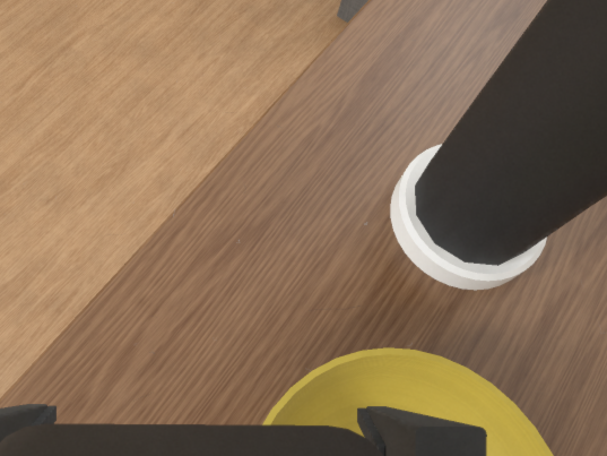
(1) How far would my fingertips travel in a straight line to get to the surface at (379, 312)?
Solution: Distance from the claw tips to the surface at (379, 312) is estimated at 19.6 cm.
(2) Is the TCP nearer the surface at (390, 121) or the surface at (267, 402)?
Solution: Considering the surface at (390, 121) and the surface at (267, 402), the one nearest the gripper tips turns out to be the surface at (267, 402).
